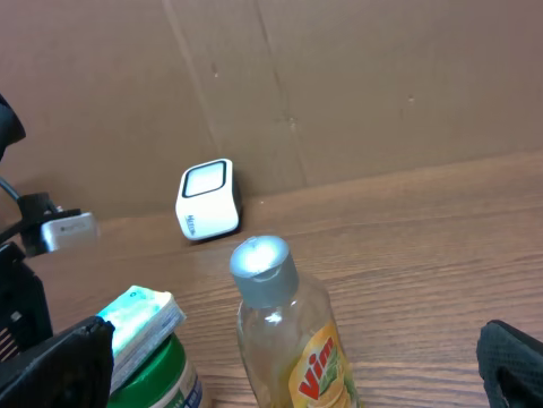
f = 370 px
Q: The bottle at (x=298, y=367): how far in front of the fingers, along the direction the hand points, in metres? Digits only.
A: 0.065
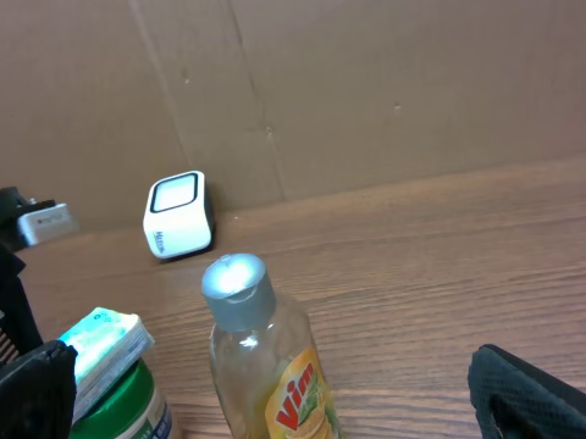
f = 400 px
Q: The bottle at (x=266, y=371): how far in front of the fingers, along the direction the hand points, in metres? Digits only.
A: 0.067
